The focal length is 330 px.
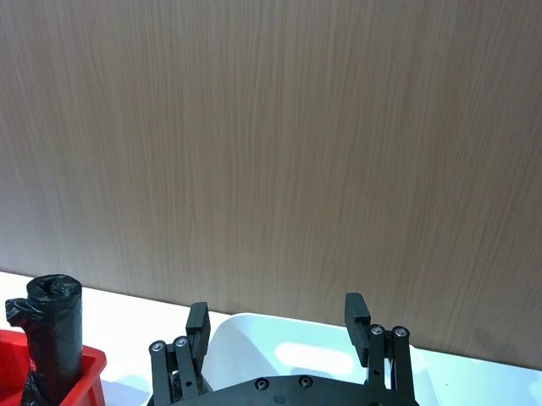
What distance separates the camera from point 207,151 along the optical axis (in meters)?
0.397

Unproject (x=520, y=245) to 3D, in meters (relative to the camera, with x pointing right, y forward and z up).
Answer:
(0.272, 0.359, -0.046)

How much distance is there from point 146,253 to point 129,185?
0.104 metres

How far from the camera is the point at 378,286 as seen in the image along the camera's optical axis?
42.0 centimetres

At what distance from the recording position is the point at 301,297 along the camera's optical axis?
17.88 inches

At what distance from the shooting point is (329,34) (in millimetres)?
319

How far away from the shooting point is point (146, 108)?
1.282ft

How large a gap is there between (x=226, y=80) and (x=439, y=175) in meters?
0.247

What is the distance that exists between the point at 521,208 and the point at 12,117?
0.618 meters

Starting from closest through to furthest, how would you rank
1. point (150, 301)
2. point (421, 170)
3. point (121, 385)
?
point (421, 170), point (121, 385), point (150, 301)

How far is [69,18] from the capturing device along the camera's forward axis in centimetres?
36.8

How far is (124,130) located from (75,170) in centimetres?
10.3

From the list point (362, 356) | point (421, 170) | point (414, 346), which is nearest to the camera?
point (362, 356)

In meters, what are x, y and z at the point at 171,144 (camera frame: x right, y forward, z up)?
(-0.119, 0.403, 0.072)

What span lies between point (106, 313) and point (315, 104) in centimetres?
41.6

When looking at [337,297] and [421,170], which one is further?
[337,297]

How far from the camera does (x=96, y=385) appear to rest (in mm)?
333

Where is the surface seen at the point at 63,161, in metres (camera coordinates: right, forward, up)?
(-0.277, 0.445, 0.057)

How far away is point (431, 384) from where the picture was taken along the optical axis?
0.888ft

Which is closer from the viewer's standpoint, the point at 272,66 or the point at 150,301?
the point at 272,66

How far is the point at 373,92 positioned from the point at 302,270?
232mm

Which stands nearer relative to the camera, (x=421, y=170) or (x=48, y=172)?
(x=421, y=170)

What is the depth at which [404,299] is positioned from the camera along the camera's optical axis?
1.376ft
